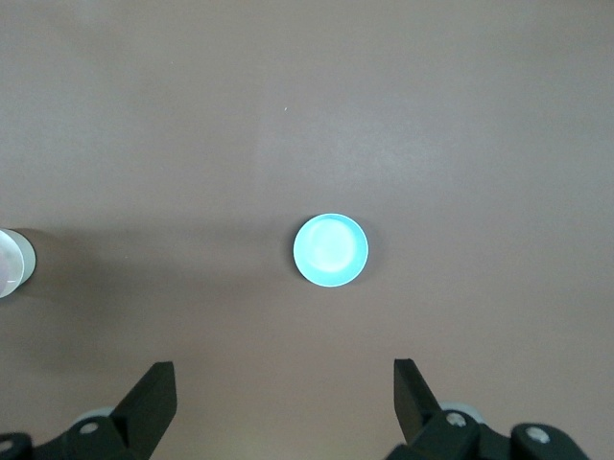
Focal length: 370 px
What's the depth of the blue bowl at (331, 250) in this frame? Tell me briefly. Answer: 0.625 metres from the camera.
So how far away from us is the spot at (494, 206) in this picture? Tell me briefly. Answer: It's roughly 0.635 metres from the lens.
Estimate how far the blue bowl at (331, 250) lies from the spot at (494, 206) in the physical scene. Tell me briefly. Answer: Just about 0.291 metres.
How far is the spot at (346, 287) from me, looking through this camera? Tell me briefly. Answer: The depth is 0.653 metres.
